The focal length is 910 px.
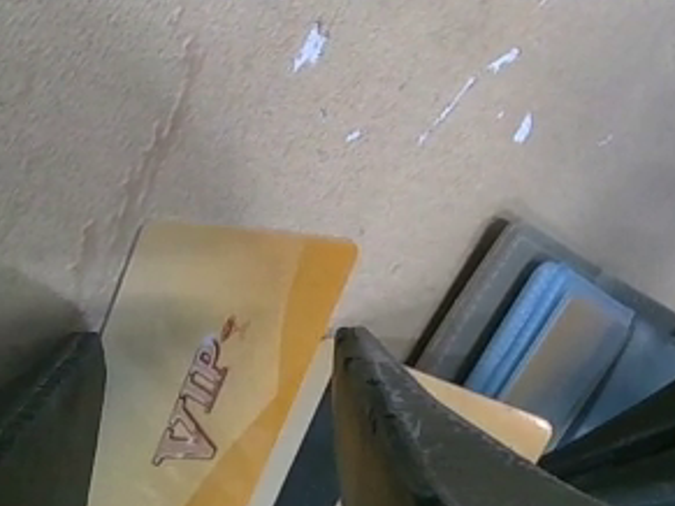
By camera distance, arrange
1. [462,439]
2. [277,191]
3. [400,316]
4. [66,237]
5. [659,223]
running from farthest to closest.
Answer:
[659,223] > [400,316] > [277,191] > [66,237] > [462,439]

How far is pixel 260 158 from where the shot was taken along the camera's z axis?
0.155 metres

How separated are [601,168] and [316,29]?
11.4 centimetres

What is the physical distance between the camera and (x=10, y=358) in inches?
5.50

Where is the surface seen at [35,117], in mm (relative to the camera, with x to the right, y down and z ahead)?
(-42, -19, 123)

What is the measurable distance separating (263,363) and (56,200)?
6.4 cm

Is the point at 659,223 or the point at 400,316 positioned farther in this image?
the point at 659,223

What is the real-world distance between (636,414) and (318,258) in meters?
0.086

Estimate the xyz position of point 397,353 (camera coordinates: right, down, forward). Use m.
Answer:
(0.014, 0.023, 0.213)

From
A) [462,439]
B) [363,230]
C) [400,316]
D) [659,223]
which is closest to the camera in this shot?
[462,439]

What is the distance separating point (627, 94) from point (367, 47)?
0.095 metres

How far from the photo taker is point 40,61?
11.9cm

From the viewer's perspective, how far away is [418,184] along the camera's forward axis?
189 millimetres

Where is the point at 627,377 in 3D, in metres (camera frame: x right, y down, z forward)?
(0.083, 0.035, 0.269)

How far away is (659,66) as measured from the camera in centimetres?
23.2

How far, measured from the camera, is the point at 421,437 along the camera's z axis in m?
0.098

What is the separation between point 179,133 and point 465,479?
7.7 cm

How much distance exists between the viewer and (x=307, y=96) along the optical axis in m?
0.156

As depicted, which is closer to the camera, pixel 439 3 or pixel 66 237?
pixel 66 237

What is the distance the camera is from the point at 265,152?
0.155m

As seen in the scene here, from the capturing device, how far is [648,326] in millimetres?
267

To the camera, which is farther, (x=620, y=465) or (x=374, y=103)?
(x=620, y=465)

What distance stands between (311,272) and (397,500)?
9.5 centimetres
